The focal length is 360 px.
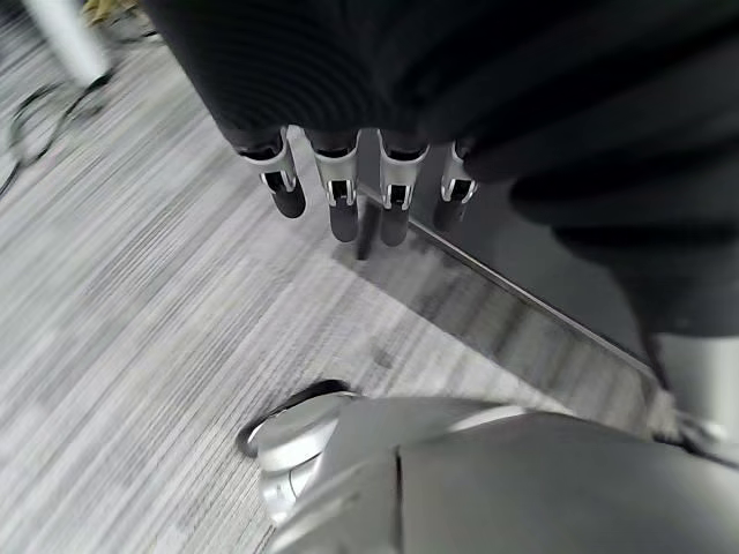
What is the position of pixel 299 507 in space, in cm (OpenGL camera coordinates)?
(-3.3, -8.9, -15.5)

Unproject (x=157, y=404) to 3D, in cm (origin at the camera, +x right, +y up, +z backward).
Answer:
(-35.5, -17.3, -59.0)

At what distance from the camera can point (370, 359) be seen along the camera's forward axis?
2.112 feet

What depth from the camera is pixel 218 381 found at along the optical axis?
610mm

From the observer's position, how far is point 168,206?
704 mm

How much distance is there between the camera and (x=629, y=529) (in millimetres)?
90

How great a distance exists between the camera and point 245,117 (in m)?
0.070

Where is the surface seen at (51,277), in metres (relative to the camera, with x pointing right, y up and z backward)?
(-0.576, 0.037, -0.642)

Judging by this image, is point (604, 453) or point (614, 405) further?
point (614, 405)

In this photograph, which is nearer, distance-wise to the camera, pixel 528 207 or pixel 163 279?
pixel 528 207

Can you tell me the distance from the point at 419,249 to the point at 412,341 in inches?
7.31

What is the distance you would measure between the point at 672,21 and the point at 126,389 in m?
0.730

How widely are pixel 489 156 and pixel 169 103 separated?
93.3 centimetres

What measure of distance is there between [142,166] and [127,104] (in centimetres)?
16.4

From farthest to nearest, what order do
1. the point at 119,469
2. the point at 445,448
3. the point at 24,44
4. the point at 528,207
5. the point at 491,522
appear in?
the point at 24,44 → the point at 119,469 → the point at 445,448 → the point at 491,522 → the point at 528,207

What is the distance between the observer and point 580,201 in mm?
61

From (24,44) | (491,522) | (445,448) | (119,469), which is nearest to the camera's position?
(491,522)

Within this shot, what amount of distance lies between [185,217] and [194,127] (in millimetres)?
213

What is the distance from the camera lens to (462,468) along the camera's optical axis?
0.133 m

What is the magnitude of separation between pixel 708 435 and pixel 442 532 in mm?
76

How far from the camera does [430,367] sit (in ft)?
2.127

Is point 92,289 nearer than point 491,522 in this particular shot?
No

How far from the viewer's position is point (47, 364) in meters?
0.597
